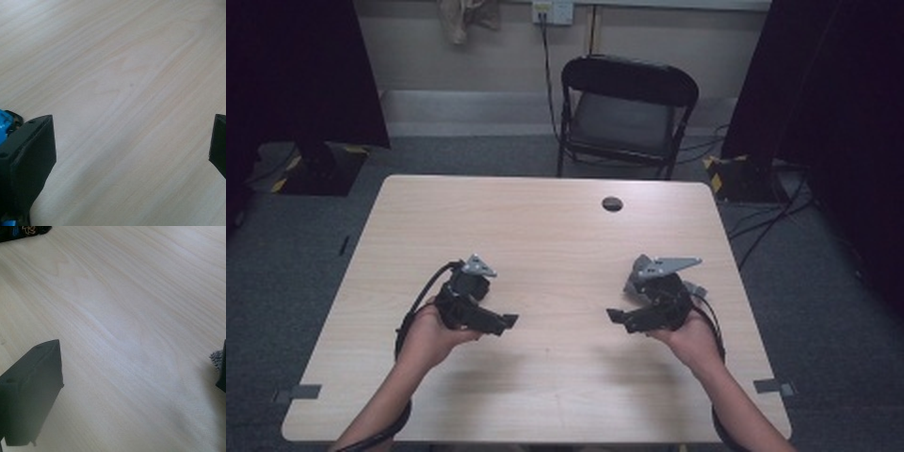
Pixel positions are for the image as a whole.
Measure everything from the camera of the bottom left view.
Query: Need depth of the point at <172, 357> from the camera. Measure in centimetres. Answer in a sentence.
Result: Seen from the camera, the point at <172, 357> lies at a depth of 17.6 centimetres.
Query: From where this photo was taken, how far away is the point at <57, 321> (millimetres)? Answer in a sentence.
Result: The estimated depth of the point at <57, 321> from the camera is 209 millimetres.
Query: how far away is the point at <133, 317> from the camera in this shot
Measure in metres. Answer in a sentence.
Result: The range from the camera to the point at <133, 317> is 0.200 metres.
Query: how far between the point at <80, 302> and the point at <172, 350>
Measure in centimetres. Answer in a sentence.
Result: A string stretched from the point at <80, 302> to the point at <172, 350> would measure 10.6 centimetres.
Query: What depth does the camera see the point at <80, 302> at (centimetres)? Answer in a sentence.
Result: The estimated depth of the point at <80, 302> from the camera is 21.7 centimetres.
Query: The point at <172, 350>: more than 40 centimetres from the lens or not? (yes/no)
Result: No.
